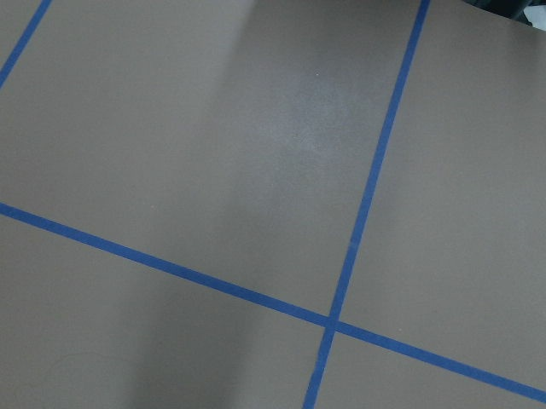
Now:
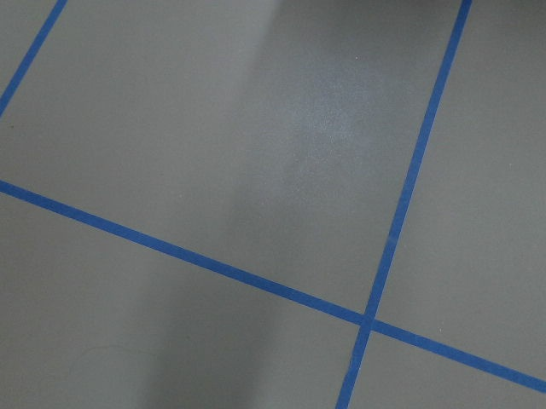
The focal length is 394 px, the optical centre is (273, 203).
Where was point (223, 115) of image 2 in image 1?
[192, 130]
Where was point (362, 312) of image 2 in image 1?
[326, 314]
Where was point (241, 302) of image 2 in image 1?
[211, 308]
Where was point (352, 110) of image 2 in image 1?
[315, 123]
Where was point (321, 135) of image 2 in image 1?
[285, 147]
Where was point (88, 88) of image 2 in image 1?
[61, 105]
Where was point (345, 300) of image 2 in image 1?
[310, 303]
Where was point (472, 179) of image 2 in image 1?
[427, 186]
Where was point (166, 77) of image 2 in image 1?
[137, 95]
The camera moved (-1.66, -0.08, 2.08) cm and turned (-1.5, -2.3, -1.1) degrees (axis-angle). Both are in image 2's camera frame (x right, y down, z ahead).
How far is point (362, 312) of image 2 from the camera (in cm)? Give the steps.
Match in image 1: (326, 314)
Lens distortion: small
Corrected for the turn = (326, 314) rotated by (1.5, 2.3, 1.1) degrees = (340, 305)
Parallax in x = 340 − 362 = -22 px
Pixels from centre = 340 − 273 = 67 px
Depth = (focal length × move right − pixels from centre × move ahead) / parallax = (394 × (-1.66) − 67 × 2.08) / (-22) = (-654.04 − 139.36) / (-22) = -793.4 / (-22) = 36.1 cm
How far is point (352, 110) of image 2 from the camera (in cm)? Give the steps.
Match in image 1: (315, 123)
Lens distortion: small
Corrected for the turn = (315, 123) rotated by (1.5, 2.3, 1.1) degrees = (333, 113)
Parallax in x = 333 − 352 = -19 px
Pixels from centre = 333 − 273 = 60 px
Depth = (focal length × move right − pixels from centre × move ahead) / parallax = (394 × (-1.66) − 60 × 2.08) / (-19) = (-654.04 − 124.8) / (-19) = -778.84 / (-19) = 41.0 cm
